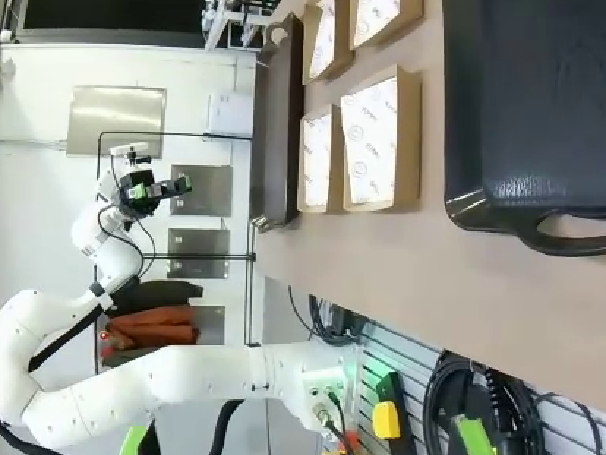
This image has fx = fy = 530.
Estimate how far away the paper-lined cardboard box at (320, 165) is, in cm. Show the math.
Actual size ≈ 15.5 cm
Edge pixels: (320, 110), (320, 212)
Size in the image = 212 − 110 = 102 px
Depth = focal length × actual size / size in the image = 530 × 15.5 / 102 = 80.5 cm
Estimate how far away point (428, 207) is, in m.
0.505
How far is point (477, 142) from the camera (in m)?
0.403
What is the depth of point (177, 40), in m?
4.169
